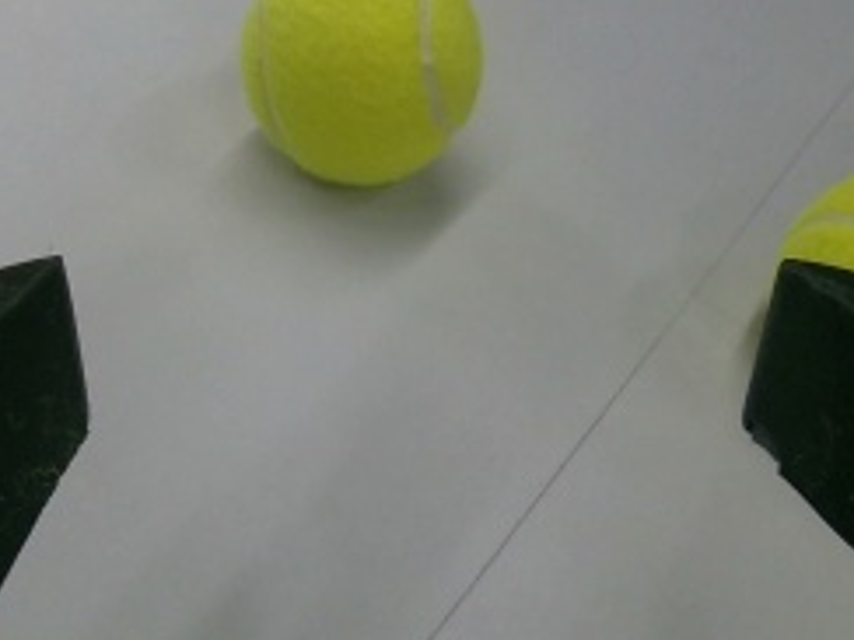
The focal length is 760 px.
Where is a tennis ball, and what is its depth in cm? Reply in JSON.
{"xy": [358, 61], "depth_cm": 18.4}
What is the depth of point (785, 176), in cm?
26.9
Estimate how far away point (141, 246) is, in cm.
20.5
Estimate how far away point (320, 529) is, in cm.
16.7
